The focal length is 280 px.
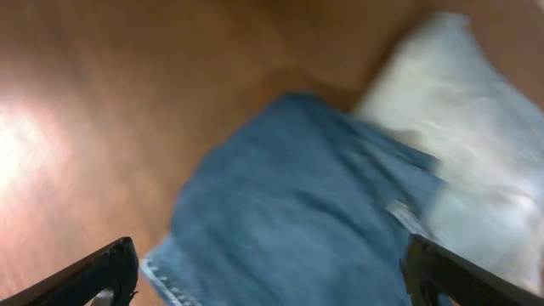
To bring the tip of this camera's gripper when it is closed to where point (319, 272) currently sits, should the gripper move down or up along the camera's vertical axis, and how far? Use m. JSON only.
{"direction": "down", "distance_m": 0.073}

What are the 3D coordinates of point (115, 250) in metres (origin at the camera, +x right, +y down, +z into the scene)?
(-0.048, 0.029, 0.083)

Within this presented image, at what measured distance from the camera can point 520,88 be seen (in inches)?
15.77

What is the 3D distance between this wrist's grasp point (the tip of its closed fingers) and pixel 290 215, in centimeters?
16.1

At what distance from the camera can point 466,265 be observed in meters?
0.070

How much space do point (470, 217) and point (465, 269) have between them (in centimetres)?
30.6

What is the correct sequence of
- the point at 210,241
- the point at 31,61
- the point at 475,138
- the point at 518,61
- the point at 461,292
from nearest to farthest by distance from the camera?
1. the point at 461,292
2. the point at 210,241
3. the point at 31,61
4. the point at 475,138
5. the point at 518,61

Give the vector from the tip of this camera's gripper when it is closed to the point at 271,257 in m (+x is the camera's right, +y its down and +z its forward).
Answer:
(-0.001, 0.059, 0.152)

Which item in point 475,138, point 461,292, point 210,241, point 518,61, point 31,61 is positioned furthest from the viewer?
point 518,61

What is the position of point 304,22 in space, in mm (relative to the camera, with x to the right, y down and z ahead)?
(40, -170, 356)

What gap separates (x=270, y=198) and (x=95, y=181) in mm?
182

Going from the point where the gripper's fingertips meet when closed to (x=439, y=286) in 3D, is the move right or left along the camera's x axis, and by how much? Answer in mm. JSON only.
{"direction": "right", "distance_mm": 48}

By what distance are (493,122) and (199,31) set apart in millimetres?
374

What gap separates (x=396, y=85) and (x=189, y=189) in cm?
25.8

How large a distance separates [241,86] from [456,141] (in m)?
0.260

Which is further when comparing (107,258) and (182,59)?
(182,59)

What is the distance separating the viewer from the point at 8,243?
0.258 m

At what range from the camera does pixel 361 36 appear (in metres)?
0.368

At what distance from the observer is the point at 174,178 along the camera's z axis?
294mm

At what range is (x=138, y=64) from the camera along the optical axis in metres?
0.309

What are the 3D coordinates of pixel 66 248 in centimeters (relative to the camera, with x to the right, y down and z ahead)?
(-20.2, 9.2, 26.6)

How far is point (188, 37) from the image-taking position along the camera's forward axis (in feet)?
1.066

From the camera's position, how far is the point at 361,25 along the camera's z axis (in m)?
0.371

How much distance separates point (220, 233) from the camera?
25.0 centimetres

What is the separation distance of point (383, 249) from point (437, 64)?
9.08 inches

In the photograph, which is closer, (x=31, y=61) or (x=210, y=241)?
(x=210, y=241)

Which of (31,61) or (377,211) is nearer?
(377,211)
